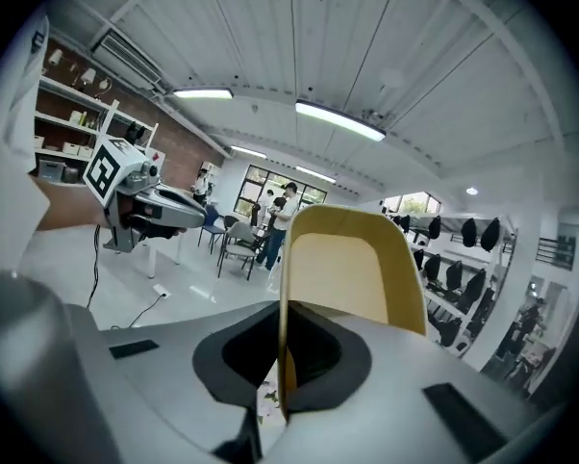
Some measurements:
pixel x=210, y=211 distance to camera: 2.73 meters
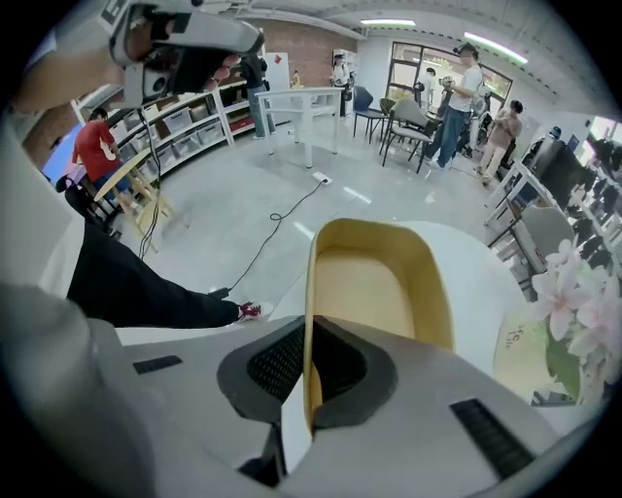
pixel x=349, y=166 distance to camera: 1.52 meters
